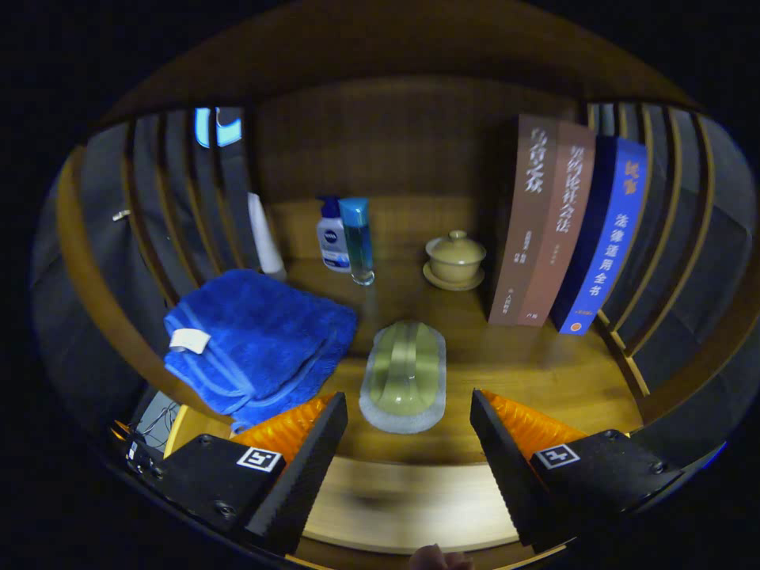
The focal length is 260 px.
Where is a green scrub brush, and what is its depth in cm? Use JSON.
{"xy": [404, 378], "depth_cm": 18.3}
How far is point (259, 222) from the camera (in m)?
0.311
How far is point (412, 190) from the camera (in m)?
0.348
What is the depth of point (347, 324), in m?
0.262
